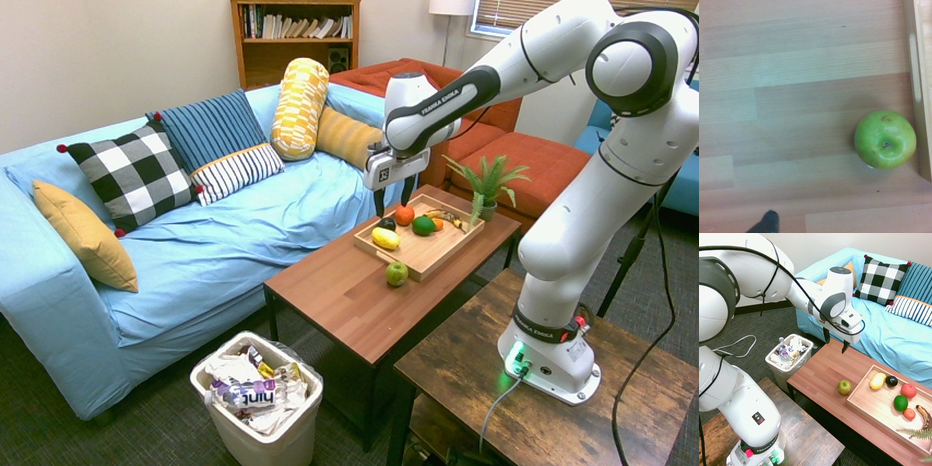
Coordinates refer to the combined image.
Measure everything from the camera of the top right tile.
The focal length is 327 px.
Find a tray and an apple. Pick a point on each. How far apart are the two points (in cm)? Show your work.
Tray: pixel (916, 81), depth ≈ 42.0 cm
Apple: pixel (884, 139), depth ≈ 37.2 cm
Difference across the image ≈ 8.6 cm
Depth difference = 42.0 - 37.2 = 4.8 cm
Total distance = √(difference across the image² + depth difference²) = √(8.6² + 4.8²) = 9.8 cm
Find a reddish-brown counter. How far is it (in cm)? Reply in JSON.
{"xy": [781, 81], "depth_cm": 43.9}
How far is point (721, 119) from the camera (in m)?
0.439
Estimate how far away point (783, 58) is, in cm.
44.0
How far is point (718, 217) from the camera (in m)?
0.434
